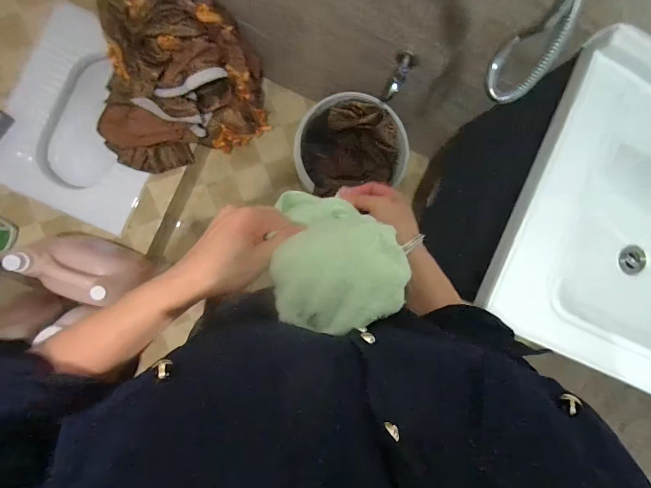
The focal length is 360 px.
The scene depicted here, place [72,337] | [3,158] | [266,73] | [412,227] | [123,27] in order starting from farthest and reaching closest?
[266,73], [3,158], [123,27], [412,227], [72,337]

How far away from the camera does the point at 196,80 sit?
2.936ft

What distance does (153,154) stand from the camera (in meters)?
1.01

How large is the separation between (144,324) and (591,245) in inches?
35.77

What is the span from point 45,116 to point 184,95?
452 millimetres

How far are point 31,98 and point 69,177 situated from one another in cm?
22.3

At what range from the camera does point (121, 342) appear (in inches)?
11.02

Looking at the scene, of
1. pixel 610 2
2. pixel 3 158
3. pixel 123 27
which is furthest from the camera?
pixel 3 158

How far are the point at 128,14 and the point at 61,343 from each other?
0.92 meters

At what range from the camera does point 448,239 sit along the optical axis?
92.9 cm

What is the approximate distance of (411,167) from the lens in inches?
51.25

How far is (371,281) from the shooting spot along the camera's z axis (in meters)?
0.31

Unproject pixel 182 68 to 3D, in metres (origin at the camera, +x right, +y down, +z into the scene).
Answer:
(-0.347, -0.423, 0.876)

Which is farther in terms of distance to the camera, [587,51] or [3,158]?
[3,158]

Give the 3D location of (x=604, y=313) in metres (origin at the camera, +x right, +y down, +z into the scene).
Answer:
(0.661, 0.165, 0.858)

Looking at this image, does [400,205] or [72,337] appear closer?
[72,337]

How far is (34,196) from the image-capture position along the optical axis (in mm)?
1054

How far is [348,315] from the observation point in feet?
1.02

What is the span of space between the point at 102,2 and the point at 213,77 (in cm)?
31.0

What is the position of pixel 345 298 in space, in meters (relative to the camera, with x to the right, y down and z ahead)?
(0.017, 0.046, 0.308)

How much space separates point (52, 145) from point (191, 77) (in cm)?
50.4

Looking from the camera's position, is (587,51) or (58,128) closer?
(587,51)

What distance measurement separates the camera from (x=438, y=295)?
37.1 centimetres
